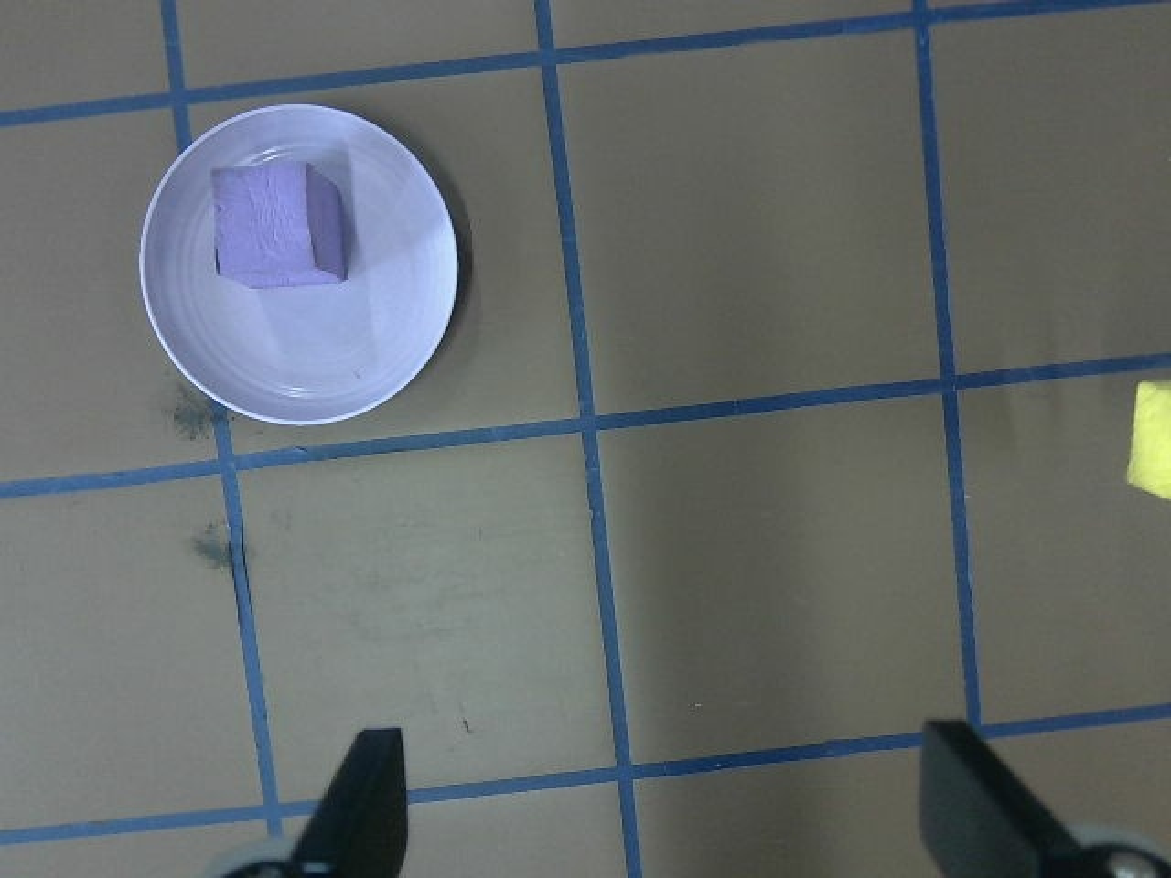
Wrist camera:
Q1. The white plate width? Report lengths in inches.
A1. 7.6in

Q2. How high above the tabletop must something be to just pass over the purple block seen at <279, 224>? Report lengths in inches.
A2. 2.6in

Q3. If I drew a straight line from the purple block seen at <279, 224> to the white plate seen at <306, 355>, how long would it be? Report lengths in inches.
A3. 3.7in

